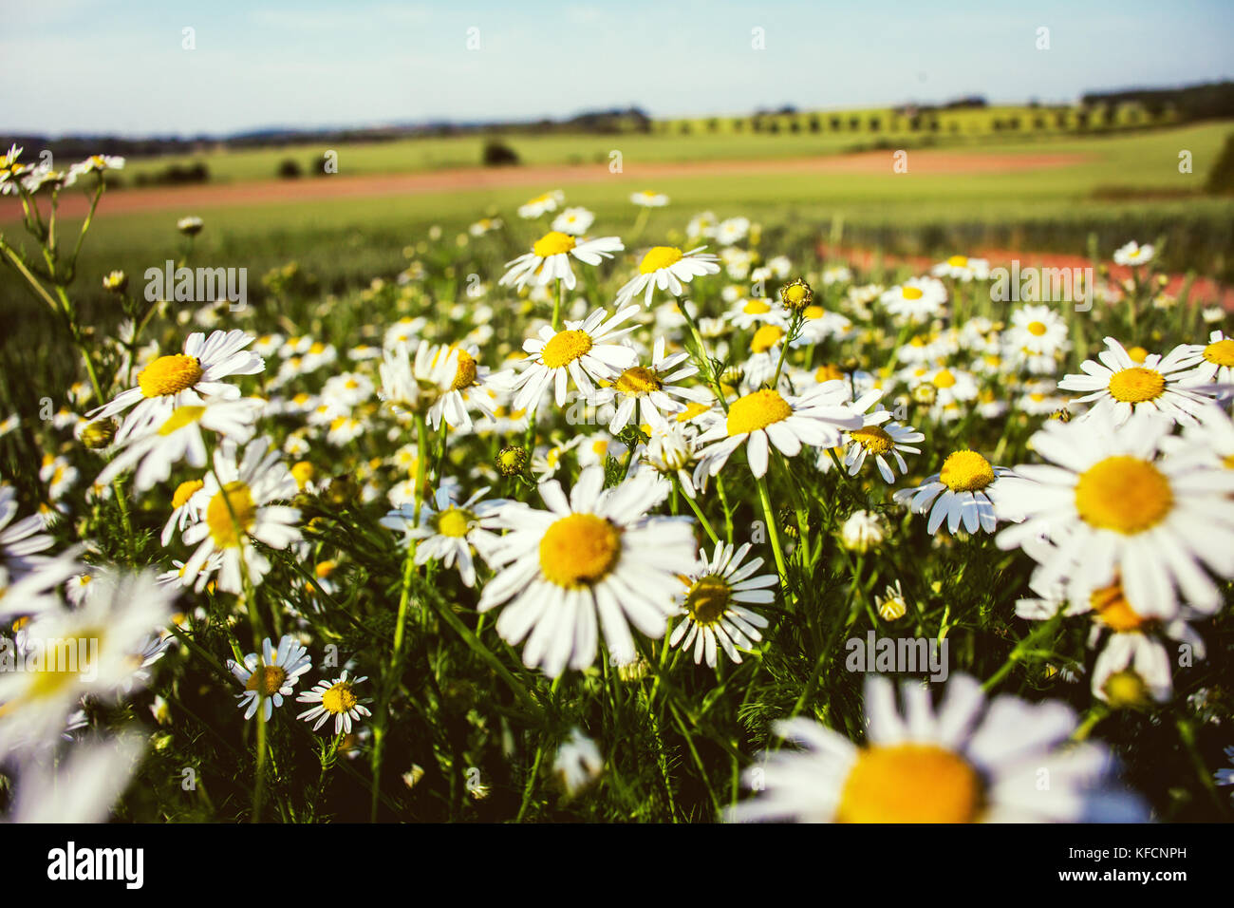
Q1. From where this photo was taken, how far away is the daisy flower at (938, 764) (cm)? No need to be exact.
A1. 8 cm.

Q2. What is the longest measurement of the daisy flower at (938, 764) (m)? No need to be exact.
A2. 0.04 m.

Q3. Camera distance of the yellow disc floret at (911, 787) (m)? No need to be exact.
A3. 0.08 m.

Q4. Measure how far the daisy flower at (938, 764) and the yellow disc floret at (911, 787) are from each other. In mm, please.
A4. 4 mm.

